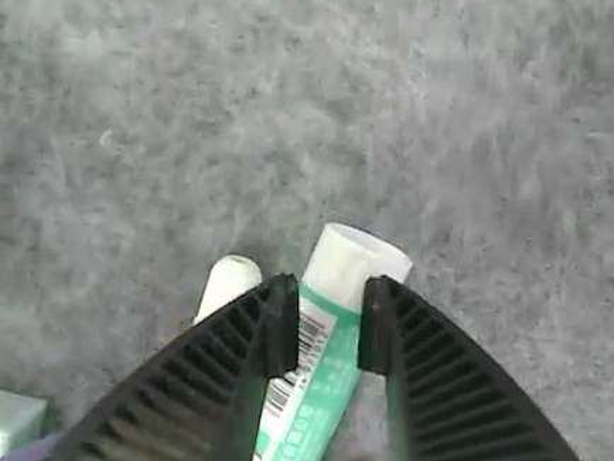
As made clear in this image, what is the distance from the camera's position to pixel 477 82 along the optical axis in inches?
5.29

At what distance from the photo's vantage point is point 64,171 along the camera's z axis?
0.143m

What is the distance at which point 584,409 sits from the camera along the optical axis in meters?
0.144

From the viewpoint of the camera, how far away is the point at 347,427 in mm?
148

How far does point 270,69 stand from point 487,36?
4.7cm

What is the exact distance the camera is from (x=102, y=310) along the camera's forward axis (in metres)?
0.147

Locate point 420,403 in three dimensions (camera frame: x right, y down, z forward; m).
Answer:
(0.017, 0.025, 0.093)

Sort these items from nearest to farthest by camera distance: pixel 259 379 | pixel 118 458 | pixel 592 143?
pixel 118 458 < pixel 259 379 < pixel 592 143

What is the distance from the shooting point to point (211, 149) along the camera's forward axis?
14.0 centimetres

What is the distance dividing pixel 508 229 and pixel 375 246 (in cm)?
3.4

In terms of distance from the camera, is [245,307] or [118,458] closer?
[118,458]

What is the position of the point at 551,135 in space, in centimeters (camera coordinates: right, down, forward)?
(5.3, -2.1, 13.5)

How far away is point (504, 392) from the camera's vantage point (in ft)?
0.311

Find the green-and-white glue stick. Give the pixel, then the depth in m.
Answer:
(352, 260), 0.120 m

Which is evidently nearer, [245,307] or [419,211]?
[245,307]

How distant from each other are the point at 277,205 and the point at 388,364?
0.047m

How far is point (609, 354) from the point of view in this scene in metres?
0.141

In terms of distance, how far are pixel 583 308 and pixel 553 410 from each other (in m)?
0.024
